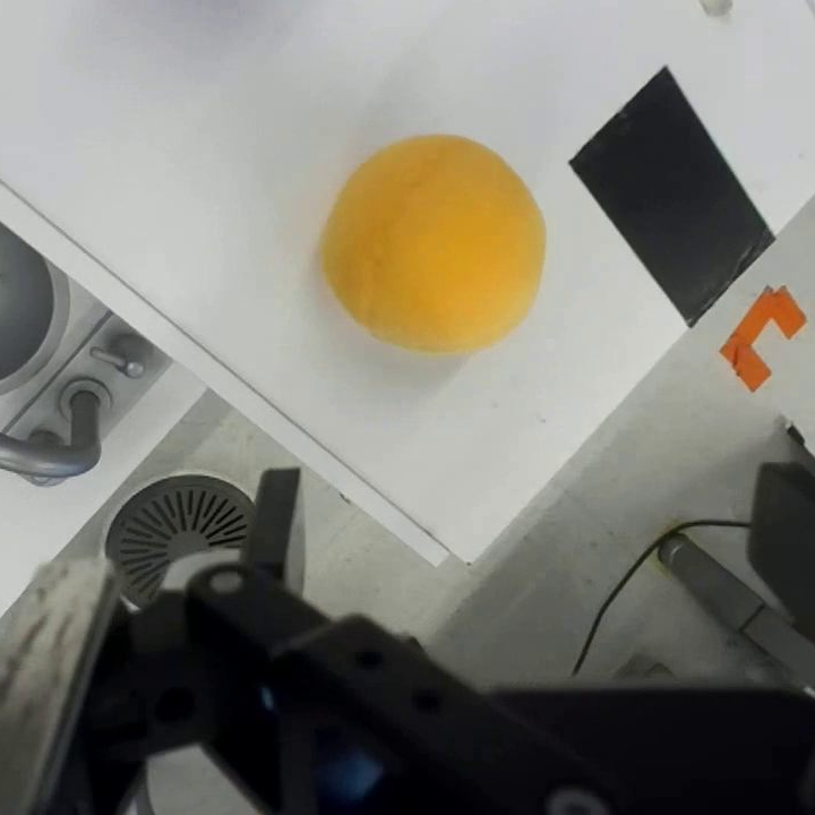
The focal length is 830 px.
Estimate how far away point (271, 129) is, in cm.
26.2
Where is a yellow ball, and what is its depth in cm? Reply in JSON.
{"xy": [435, 222], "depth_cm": 23.2}
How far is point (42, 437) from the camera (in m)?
0.63
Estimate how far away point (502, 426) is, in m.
0.32
